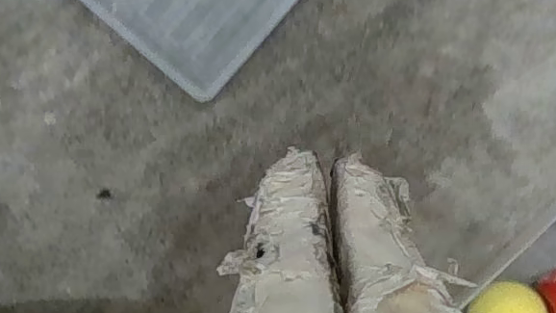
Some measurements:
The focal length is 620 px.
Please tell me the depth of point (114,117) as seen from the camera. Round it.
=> The depth is 58 cm.
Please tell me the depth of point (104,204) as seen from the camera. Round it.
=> The depth is 57 cm.
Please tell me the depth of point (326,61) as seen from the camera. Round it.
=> The depth is 58 cm.
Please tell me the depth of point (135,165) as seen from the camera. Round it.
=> The depth is 58 cm.
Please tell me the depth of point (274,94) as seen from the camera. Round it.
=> The depth is 58 cm.
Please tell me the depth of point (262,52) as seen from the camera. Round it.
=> The depth is 58 cm.
